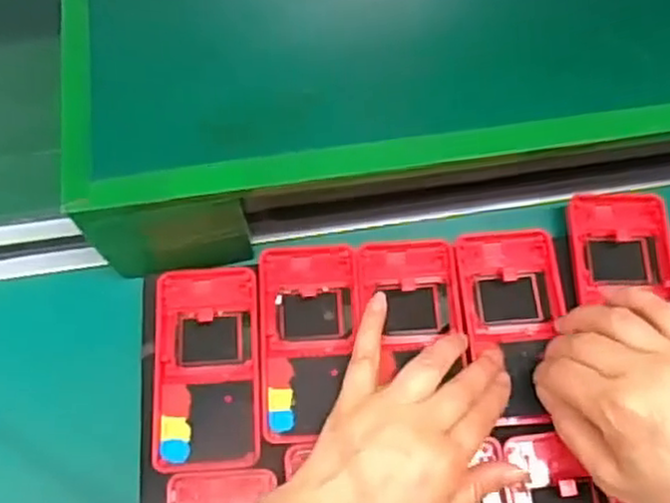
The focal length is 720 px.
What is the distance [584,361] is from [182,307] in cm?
24.2

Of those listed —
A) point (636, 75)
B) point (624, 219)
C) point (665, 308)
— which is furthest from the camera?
point (624, 219)

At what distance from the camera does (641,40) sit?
46.2 centimetres

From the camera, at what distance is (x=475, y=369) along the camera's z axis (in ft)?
1.357

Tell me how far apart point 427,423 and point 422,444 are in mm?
13

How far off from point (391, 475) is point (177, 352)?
16.1 centimetres

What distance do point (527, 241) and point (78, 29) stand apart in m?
0.312

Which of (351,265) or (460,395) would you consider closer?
(460,395)

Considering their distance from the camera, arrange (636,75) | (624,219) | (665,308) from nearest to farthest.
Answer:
(665,308)
(636,75)
(624,219)

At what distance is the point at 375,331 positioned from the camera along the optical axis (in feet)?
1.346

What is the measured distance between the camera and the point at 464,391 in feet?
1.305

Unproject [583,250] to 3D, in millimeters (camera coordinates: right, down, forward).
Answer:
(164, -1, 472)

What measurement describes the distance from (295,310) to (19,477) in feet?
1.909

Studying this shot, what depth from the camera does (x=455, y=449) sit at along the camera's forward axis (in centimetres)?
36.8

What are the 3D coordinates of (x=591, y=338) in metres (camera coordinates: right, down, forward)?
(0.139, 0.047, 0.389)

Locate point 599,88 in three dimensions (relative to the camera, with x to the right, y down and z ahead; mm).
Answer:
(165, -102, 446)

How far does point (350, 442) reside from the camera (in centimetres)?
37.4

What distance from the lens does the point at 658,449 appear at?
339mm

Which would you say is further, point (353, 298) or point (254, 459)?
point (353, 298)

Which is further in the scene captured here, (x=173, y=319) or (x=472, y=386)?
(x=173, y=319)

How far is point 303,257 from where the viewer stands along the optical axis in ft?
1.558

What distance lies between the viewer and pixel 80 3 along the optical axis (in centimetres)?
44.6

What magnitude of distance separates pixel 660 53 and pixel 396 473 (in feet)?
0.979
